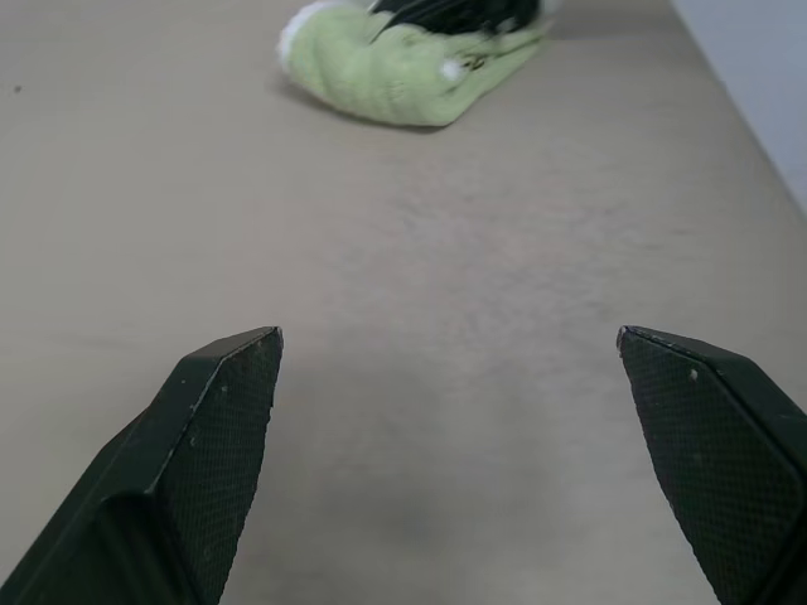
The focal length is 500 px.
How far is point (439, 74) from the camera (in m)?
0.26
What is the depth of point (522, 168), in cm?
24.7
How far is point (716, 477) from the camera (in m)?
0.07
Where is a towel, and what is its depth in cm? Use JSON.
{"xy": [390, 68], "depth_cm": 26.3}
